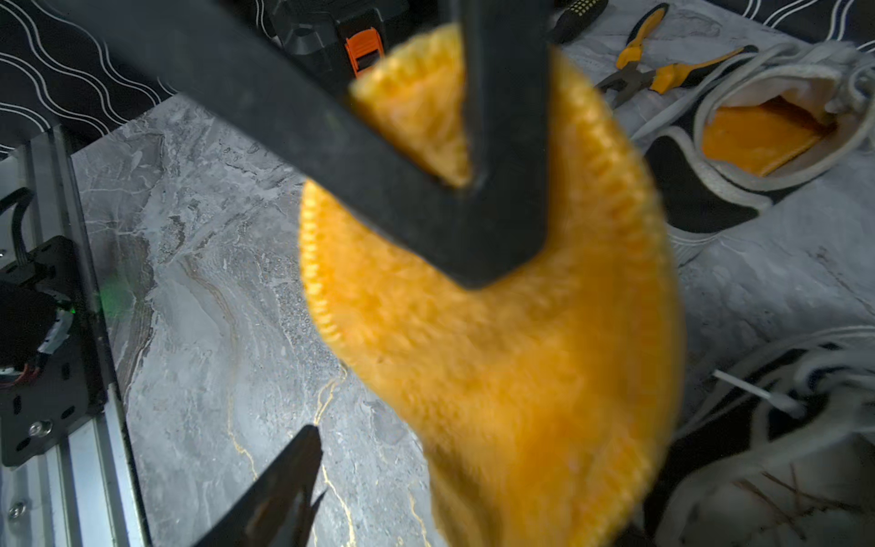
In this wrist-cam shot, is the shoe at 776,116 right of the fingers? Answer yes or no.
yes
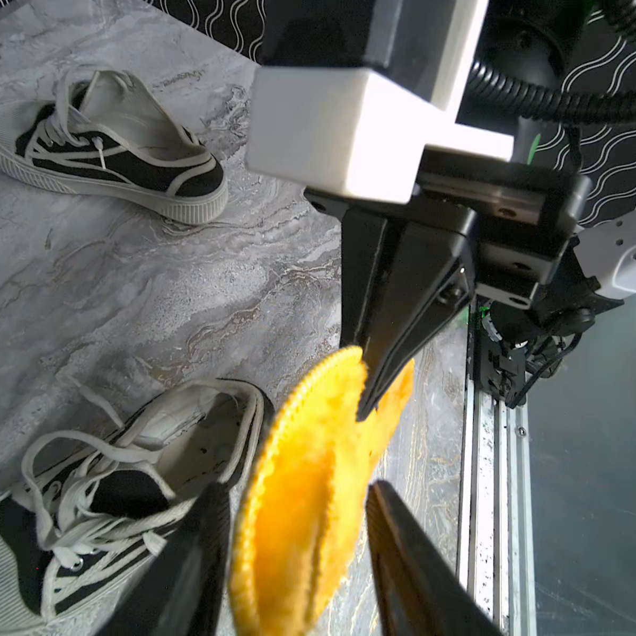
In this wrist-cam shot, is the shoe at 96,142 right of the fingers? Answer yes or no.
no
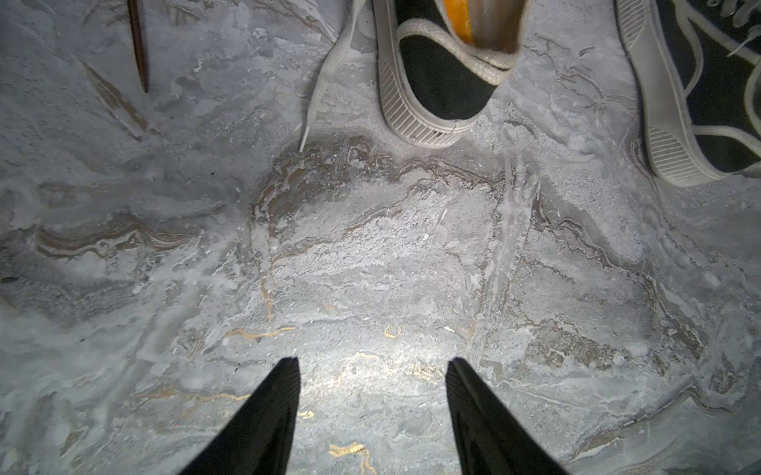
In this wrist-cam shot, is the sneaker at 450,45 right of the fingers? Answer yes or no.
yes
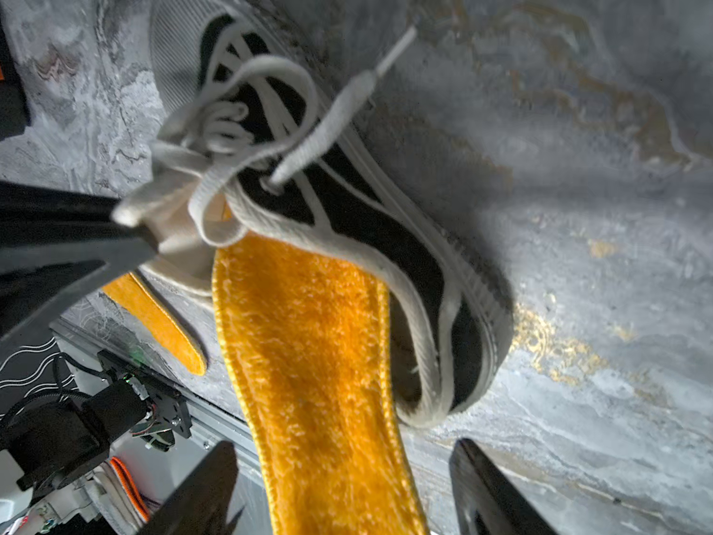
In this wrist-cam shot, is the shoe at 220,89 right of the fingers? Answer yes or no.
no
